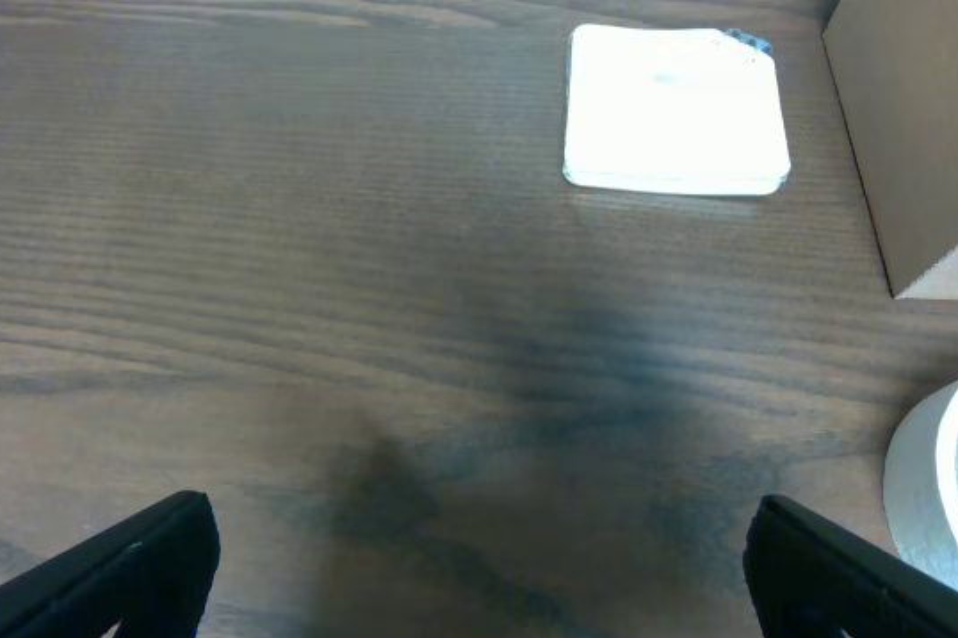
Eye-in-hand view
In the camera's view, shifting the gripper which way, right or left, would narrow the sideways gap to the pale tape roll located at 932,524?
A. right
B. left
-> A.
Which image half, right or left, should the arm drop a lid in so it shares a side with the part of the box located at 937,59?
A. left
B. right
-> B.
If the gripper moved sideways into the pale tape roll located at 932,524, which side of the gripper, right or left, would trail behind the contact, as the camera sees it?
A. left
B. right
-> A.
